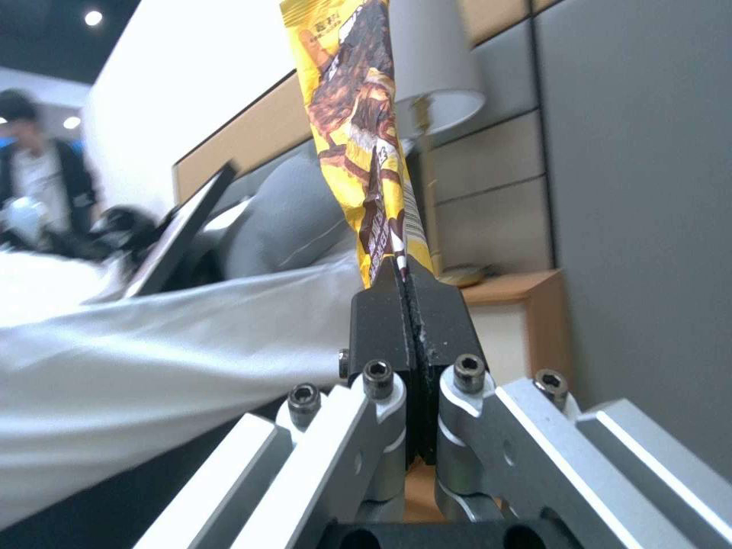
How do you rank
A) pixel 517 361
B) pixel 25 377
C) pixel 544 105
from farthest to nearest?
1. pixel 544 105
2. pixel 517 361
3. pixel 25 377

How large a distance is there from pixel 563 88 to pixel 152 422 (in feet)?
3.41

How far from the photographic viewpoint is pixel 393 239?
0.15m

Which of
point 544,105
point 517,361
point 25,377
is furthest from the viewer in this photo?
point 544,105

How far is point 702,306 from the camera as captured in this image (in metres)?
0.75

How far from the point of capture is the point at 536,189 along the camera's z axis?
935 mm

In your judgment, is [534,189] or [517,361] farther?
[534,189]

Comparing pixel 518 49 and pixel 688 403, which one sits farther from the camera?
pixel 518 49

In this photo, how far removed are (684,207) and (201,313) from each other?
3.261 ft

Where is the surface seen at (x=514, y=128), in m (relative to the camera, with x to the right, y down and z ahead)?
(0.384, -0.284, 0.964)

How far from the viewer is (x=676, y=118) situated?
76.4cm

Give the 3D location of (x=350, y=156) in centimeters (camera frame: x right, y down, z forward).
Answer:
(-0.8, -4.2, 17.8)

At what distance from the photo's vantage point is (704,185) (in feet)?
2.43

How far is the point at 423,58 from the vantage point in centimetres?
89.8

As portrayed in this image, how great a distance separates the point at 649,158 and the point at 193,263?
3.587 ft

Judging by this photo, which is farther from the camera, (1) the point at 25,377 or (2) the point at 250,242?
(2) the point at 250,242

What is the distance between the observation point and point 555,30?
2.977 feet

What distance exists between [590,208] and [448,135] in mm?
403

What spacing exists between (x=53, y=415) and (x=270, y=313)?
1.240 feet

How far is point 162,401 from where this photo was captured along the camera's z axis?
64.9 cm

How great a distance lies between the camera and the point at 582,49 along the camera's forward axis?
870 millimetres

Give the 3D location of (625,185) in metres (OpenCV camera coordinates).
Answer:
(0.579, -0.147, 0.823)

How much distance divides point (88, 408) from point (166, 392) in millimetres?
111
